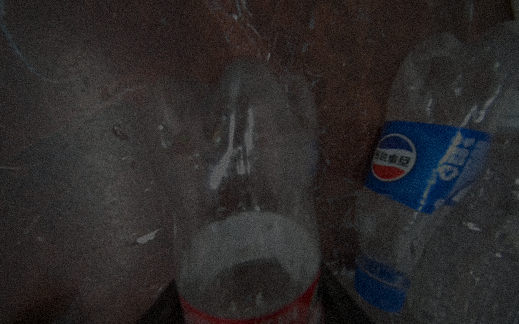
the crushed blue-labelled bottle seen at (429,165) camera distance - 9.1 centimetres
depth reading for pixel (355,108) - 12.5 centimetres
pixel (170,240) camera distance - 10.8 centimetres
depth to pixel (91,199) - 9.5 centimetres
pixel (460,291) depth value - 11.9 centimetres
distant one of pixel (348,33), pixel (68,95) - pixel (348,33)
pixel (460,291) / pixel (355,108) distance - 13.1 centimetres
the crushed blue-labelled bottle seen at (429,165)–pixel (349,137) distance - 4.5 centimetres
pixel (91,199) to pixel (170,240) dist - 4.6 centimetres
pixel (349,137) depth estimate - 12.7 centimetres
